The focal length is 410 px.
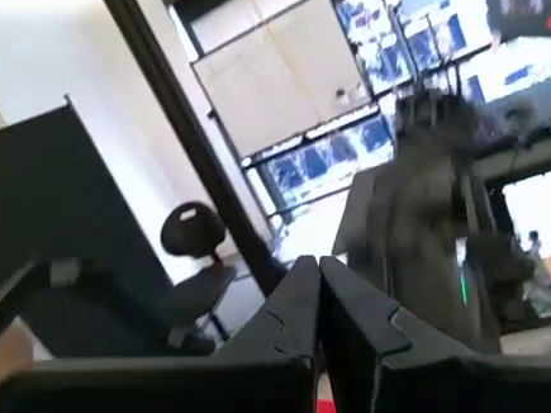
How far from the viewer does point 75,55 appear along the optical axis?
277.0 centimetres

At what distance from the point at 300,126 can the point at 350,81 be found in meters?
0.552

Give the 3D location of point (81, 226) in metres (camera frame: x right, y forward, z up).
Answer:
(-1.049, 2.233, -0.106)

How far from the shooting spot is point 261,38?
11.074 feet

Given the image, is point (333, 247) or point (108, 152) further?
point (108, 152)

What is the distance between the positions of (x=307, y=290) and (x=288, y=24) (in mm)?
3530

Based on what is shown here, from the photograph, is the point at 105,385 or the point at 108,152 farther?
the point at 108,152

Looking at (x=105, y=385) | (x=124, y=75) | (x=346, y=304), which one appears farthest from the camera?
(x=124, y=75)

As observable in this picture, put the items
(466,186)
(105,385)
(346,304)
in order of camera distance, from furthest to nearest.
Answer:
(466,186)
(346,304)
(105,385)

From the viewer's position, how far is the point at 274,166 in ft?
12.221

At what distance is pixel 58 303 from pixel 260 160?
7.023 feet

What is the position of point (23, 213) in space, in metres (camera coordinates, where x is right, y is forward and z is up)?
(-1.219, 1.992, -0.033)

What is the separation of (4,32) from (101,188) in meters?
1.036

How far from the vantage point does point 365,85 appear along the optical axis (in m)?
3.271

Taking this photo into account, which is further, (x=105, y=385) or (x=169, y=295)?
(x=169, y=295)

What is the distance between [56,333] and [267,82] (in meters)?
2.436

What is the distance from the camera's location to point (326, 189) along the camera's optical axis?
3.667m

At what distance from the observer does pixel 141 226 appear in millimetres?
2662

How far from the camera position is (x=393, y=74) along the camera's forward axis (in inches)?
132.92

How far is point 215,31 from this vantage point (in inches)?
144.92

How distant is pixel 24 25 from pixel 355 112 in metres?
2.369

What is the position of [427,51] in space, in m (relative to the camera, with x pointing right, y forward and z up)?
(1.219, 3.241, 1.243)

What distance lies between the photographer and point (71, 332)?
2083mm
